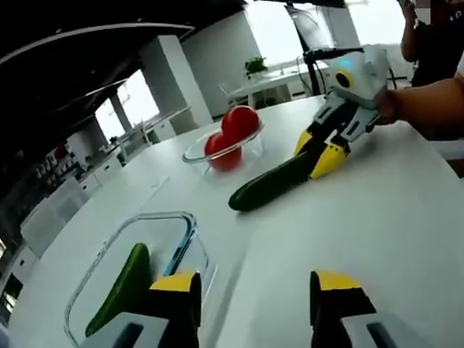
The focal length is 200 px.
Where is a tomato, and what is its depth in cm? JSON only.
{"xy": [241, 122], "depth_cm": 32.2}
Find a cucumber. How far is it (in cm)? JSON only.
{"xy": [292, 173], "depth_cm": 25.2}
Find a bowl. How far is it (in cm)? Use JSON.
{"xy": [193, 159], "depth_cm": 31.2}
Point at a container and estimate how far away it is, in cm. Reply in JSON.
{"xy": [168, 234], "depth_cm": 27.2}
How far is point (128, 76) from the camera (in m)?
4.399
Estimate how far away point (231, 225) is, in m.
0.244
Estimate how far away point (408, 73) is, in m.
2.895
